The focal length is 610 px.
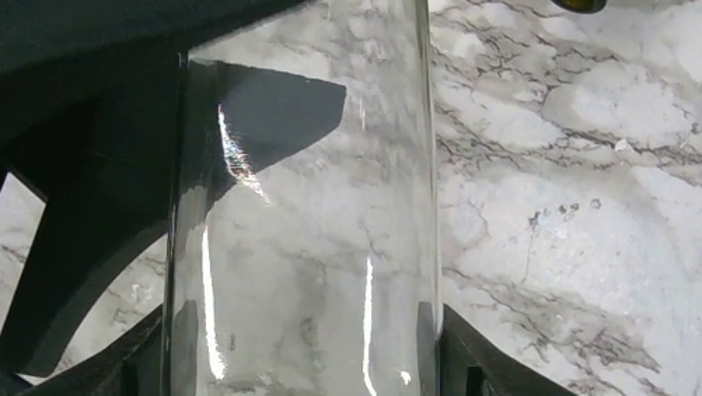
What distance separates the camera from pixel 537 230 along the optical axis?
0.360m

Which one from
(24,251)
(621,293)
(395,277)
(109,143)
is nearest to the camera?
(395,277)

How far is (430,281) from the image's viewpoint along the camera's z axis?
0.124 meters

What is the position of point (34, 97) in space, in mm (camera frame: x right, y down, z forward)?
(-51, -16, 97)

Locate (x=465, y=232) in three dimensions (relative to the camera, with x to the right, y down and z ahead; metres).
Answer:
(0.068, 0.021, 0.363)

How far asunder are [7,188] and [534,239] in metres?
0.337

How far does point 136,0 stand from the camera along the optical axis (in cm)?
10.2

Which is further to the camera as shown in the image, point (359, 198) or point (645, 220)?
point (645, 220)

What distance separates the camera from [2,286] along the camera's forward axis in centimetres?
38.7

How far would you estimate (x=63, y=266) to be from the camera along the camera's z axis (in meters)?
0.171

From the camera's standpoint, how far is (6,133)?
98mm

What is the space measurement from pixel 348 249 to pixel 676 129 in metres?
0.310

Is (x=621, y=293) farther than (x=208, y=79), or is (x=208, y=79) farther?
(x=621, y=293)

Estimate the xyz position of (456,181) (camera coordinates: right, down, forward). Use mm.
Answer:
(62, -9, 367)

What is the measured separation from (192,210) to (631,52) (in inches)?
12.83

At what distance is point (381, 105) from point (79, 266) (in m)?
0.103

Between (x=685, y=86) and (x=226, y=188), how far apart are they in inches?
13.06

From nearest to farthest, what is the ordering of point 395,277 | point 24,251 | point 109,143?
point 395,277 → point 109,143 → point 24,251

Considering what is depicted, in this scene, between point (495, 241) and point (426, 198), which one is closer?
point (426, 198)

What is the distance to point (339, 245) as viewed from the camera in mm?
117

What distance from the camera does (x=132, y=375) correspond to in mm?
97

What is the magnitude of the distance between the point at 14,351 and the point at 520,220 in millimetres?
278

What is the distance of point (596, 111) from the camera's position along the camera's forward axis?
36.3 cm
